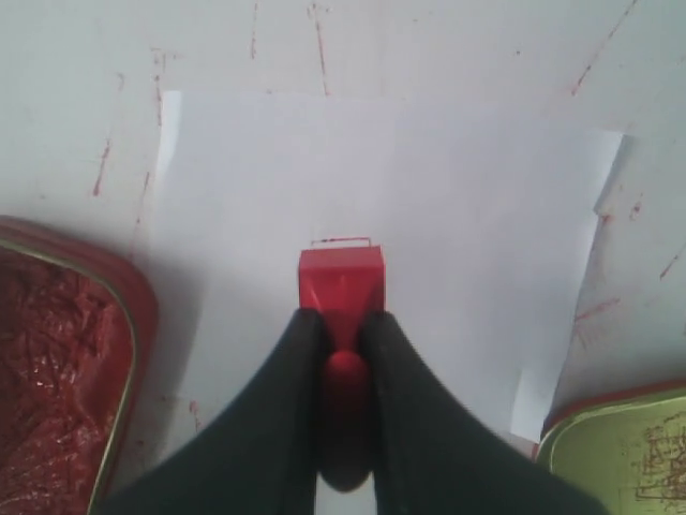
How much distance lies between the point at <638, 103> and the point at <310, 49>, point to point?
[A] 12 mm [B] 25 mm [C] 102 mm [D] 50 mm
[C] 102 mm
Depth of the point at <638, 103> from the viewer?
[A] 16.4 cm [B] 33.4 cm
[A] 16.4 cm
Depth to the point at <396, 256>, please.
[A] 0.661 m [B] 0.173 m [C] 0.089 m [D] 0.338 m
[B] 0.173 m
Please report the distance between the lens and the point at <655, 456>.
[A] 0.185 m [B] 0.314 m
[A] 0.185 m
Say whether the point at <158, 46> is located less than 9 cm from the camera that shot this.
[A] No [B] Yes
[A] No
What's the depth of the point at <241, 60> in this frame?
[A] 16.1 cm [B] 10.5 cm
[A] 16.1 cm
